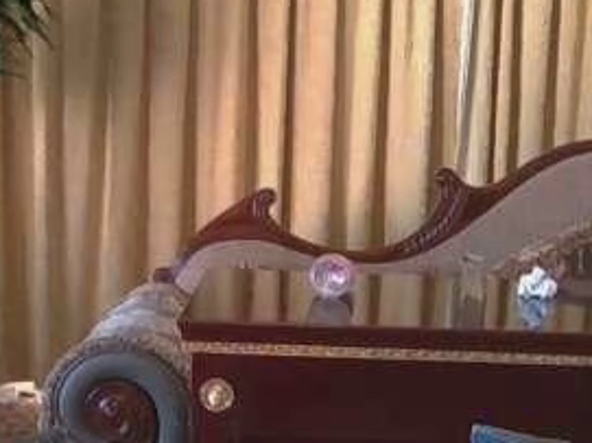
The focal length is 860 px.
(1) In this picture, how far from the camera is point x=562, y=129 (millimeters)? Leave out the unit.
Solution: 3273
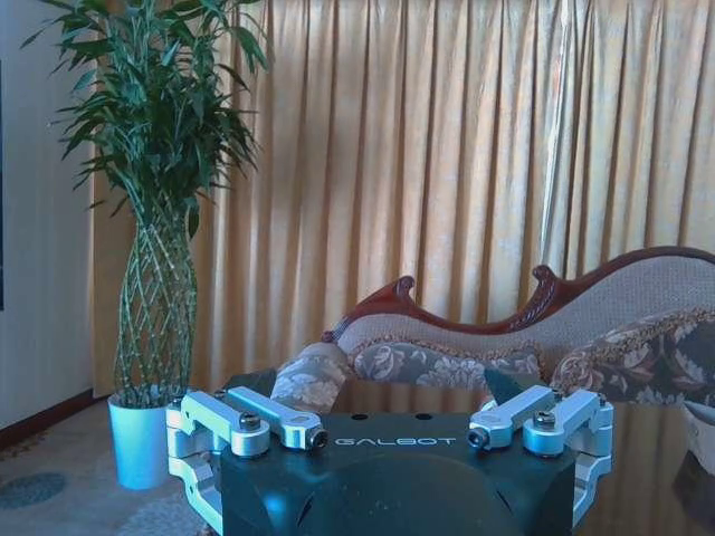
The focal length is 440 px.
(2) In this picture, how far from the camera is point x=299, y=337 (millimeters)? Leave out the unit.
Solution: 2480
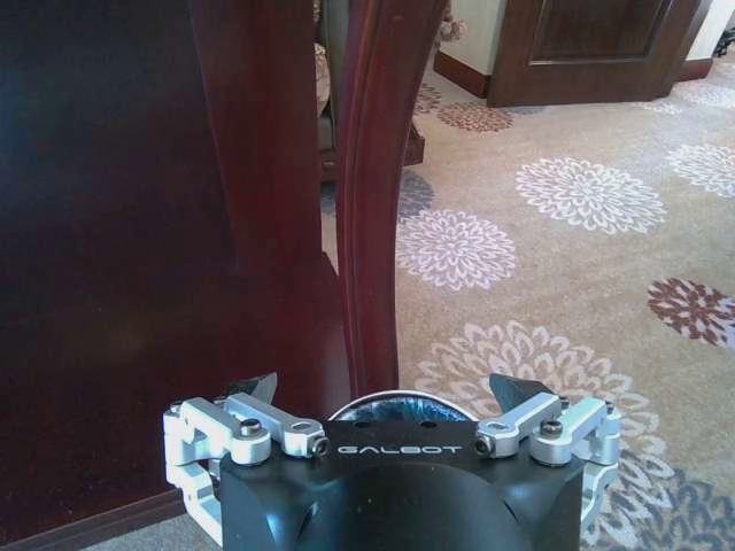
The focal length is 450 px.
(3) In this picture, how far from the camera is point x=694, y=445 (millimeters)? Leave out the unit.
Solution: 759
